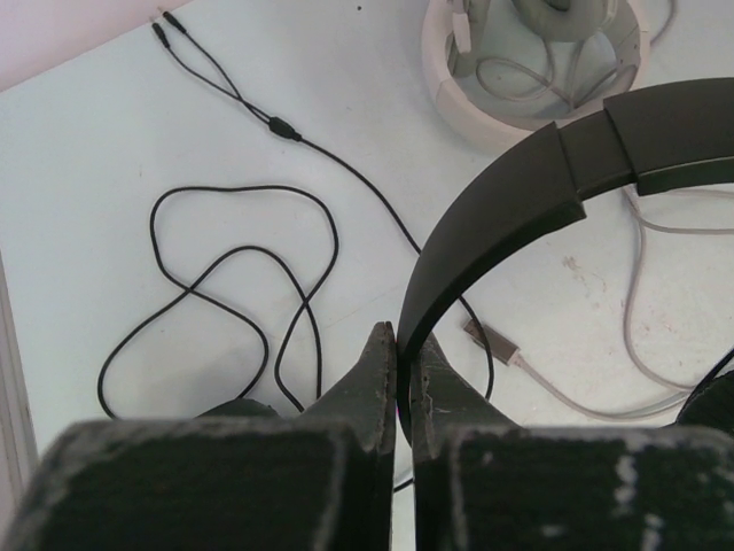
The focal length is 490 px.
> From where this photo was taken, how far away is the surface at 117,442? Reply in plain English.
The distance from the camera to the surface at 117,442 is 1.4 inches.
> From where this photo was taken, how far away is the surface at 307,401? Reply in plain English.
The distance from the camera to the surface at 307,401 is 16.6 inches.
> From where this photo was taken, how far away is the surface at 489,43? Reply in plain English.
The distance from the camera to the surface at 489,43 is 18.2 inches.
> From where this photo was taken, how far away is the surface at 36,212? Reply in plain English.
The distance from the camera to the surface at 36,212 is 21.0 inches.
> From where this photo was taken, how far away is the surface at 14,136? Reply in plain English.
The distance from the camera to the surface at 14,136 is 22.2 inches.
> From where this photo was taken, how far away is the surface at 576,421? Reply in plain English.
The distance from the camera to the surface at 576,421 is 14.5 inches.
